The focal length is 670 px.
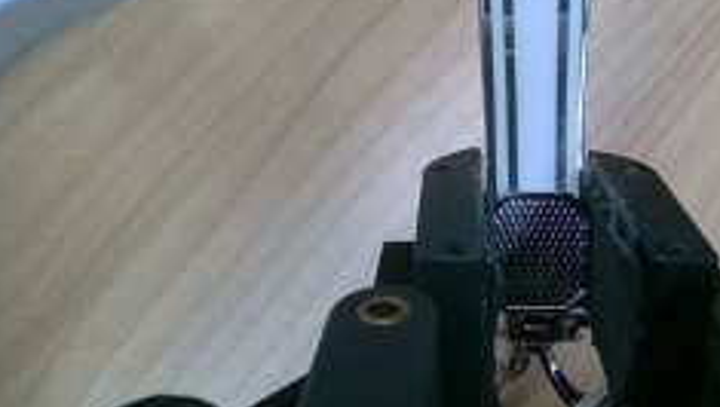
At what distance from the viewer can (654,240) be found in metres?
0.078

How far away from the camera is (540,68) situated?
0.307 ft

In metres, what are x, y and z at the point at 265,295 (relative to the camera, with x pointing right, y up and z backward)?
(-0.022, -0.022, -0.164)

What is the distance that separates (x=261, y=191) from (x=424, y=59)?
5.5 cm

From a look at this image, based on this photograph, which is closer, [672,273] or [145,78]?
[672,273]

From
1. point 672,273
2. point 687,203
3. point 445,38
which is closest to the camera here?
point 672,273

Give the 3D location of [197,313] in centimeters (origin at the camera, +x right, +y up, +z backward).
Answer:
(-3.7, -2.6, -16.5)

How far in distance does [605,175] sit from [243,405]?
0.099 meters

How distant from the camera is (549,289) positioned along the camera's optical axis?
0.097 metres

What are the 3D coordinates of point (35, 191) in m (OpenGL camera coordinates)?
(-0.081, 0.003, -0.183)

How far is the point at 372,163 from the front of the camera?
0.563 ft

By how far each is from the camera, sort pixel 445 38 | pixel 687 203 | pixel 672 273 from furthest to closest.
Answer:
1. pixel 445 38
2. pixel 687 203
3. pixel 672 273

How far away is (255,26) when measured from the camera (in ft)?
0.628

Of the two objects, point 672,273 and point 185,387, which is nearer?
point 672,273

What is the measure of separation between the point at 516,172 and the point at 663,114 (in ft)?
0.293

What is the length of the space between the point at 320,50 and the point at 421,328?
0.420 ft

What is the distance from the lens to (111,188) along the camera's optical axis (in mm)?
180

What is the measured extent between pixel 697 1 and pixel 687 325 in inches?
5.31

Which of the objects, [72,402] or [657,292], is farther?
[72,402]

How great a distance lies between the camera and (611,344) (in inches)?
3.35

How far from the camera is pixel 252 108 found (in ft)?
0.598

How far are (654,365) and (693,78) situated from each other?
118 millimetres

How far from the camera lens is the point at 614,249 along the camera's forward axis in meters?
0.084
